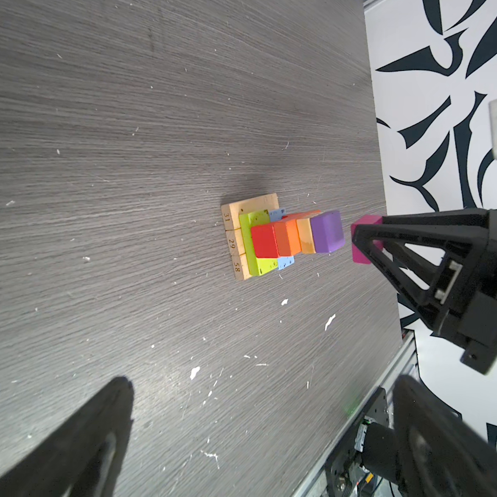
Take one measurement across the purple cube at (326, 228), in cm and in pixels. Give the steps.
Real span ≈ 3.2 cm
Endpoints: (323, 212), (331, 251)
Span in pixels = √((331 - 323)² + (251 - 212)²) = 40 px
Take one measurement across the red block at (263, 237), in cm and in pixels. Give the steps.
Real span ≈ 2.9 cm
Endpoints: (260, 225), (268, 257)
Span in pixels = √((268 - 260)² + (257 - 225)²) = 33 px
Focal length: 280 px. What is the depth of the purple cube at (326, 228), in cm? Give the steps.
Distance = focal length · real span / span in pixels = 280 · 3.2 / 40 = 22.4 cm
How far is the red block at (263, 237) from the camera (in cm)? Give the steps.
Distance = focal length · real span / span in pixels = 280 · 2.9 / 33 = 24.6 cm
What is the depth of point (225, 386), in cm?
27.9
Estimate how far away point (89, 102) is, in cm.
20.7
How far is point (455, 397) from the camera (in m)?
0.650
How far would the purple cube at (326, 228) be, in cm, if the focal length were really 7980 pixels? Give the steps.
Distance = focal length · real span / span in pixels = 7980 · 3.2 / 40 = 638.4 cm
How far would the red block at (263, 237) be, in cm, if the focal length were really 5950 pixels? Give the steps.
Distance = focal length · real span / span in pixels = 5950 · 2.9 / 33 = 522.9 cm
